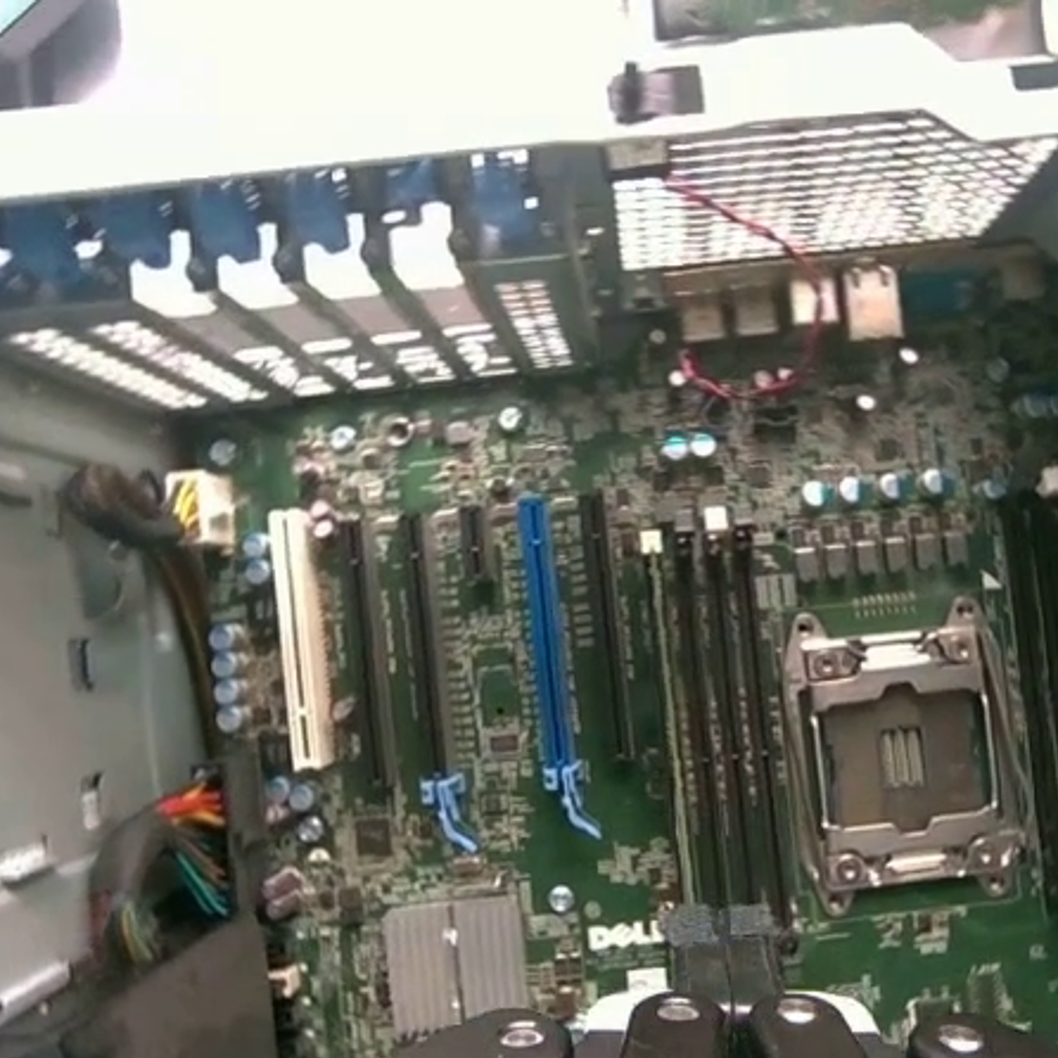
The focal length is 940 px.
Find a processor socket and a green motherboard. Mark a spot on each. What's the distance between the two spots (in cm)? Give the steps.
Processor socket: at (902, 781), depth ≈ 31.9 cm
Green motherboard: at (539, 781), depth ≈ 32.0 cm
Gap across the image ≈ 12.4 cm
Depth gap = 32.0 − 31.9 = 0.1 cm
Straight-line distance = √(gap across the image² + depth gap²) = √(12.4² + 0.1²) = 12.4 cm
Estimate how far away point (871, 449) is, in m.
0.33
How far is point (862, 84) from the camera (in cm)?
17.6
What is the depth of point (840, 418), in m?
0.33
